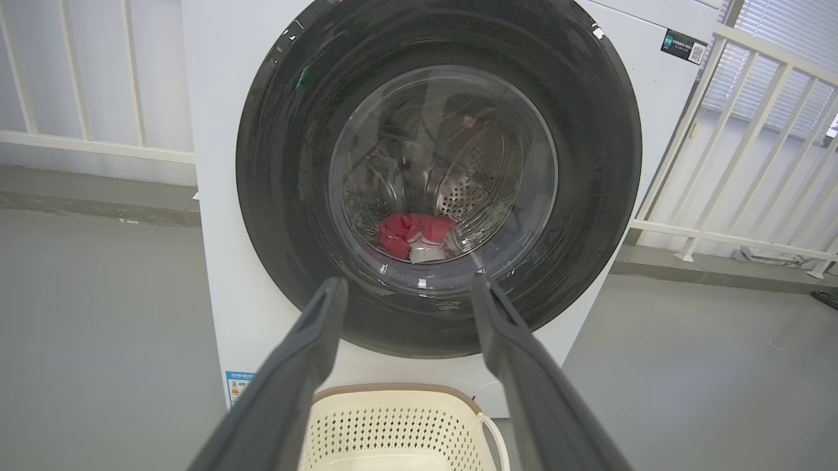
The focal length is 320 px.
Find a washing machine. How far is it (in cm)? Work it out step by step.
Location: (432, 135)
Edges: (201, 208), (636, 208)
Span in the image = 636 − 201 = 435 px
Physical span ≈ 53.4 cm
Distance from the camera = focal length × physical span / span in the image = 320 × 53.4 / 435 = 39.3 cm
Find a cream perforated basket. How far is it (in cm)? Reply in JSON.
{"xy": [388, 427], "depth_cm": 53.0}
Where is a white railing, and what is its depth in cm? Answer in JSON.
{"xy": [120, 148], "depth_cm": 92.3}
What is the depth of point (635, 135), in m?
0.363
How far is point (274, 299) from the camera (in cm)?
43.4
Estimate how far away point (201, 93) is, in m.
0.320
